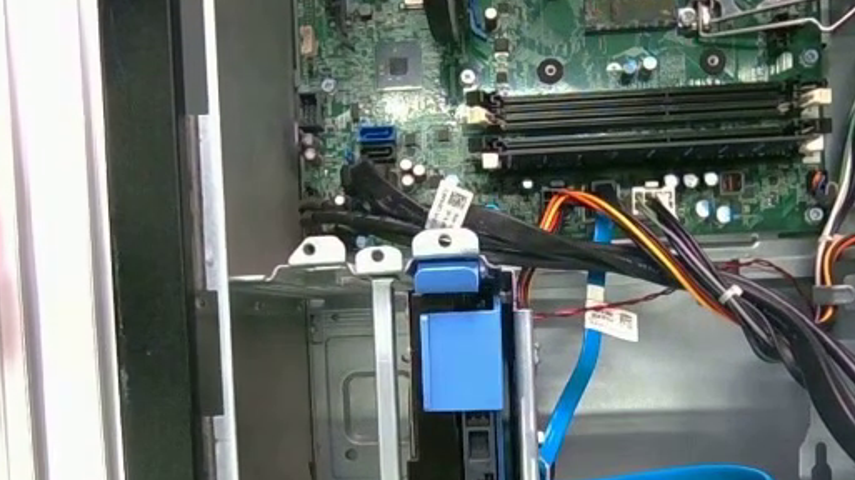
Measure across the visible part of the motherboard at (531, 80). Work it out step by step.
Real size ≈ 24.1 cm
Edges: (300, 80), (822, 80)
Size in pixels = 822 − 300 = 522 px
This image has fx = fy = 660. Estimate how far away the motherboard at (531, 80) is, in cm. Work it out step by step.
Distance from the camera = focal length × real size ÷ size in pixels = 660 × 24.1 ÷ 522 = 30.5 cm
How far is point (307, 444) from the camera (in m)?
0.317
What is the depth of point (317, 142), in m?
0.311
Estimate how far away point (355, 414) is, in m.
0.332
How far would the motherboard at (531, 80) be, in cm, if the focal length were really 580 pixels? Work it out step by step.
Distance from the camera = focal length × real size ÷ size in pixels = 580 × 24.1 ÷ 522 = 26.8 cm
